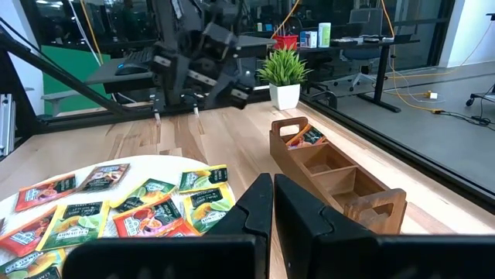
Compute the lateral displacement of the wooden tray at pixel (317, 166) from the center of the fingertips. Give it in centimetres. 9.6cm to the right
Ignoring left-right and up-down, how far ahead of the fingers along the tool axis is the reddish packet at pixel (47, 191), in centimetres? Approximately 24.1cm
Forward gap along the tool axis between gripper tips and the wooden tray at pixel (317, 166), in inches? Approximately 10.8in
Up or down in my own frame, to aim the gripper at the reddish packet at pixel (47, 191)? Down
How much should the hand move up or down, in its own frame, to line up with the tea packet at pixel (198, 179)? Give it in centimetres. 14.2cm down
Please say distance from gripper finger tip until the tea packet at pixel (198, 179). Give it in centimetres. Approximately 30.9cm
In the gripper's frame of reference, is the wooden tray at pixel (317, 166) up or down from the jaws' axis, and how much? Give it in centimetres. 12.7cm down
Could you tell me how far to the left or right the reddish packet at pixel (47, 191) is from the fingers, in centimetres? 33.4cm to the left
